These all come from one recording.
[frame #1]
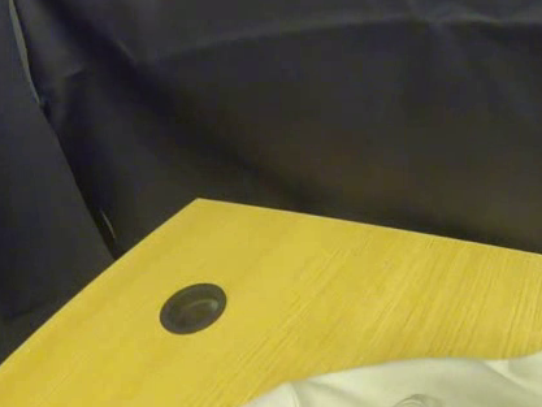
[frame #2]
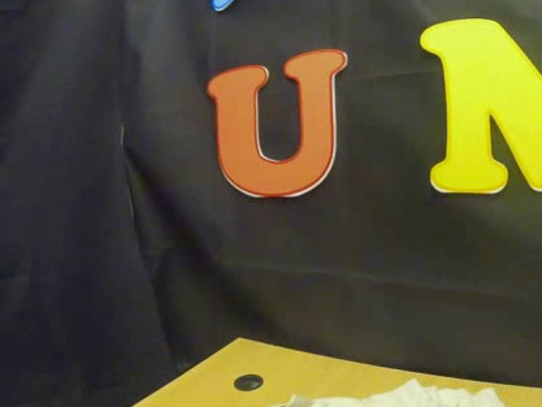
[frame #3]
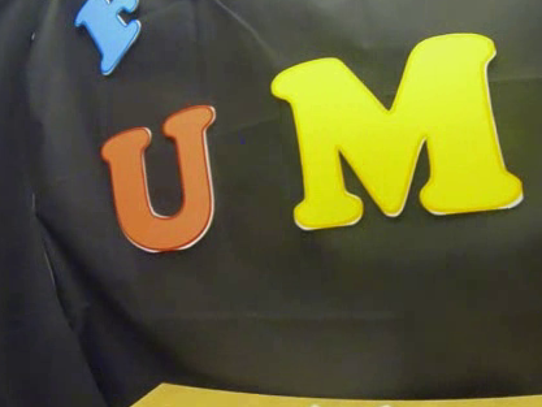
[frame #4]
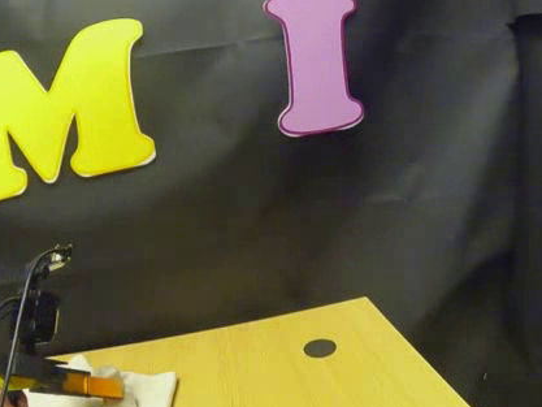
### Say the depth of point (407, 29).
0.718 m

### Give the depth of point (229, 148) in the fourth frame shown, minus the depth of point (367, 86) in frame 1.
0.412 m

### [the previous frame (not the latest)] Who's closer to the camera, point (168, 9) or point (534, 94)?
point (534, 94)

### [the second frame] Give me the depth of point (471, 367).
0.593 m

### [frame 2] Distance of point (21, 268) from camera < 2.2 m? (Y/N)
Y

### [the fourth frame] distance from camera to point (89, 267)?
0.705 m

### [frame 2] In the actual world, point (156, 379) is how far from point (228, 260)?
0.445 m

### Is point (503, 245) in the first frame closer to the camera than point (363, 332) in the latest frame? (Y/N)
Y

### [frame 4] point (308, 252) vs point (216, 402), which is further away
point (308, 252)

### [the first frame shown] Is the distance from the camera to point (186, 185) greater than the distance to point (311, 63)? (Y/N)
Y

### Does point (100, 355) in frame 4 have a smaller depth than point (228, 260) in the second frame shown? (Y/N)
Y

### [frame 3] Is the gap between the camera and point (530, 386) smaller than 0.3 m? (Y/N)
N

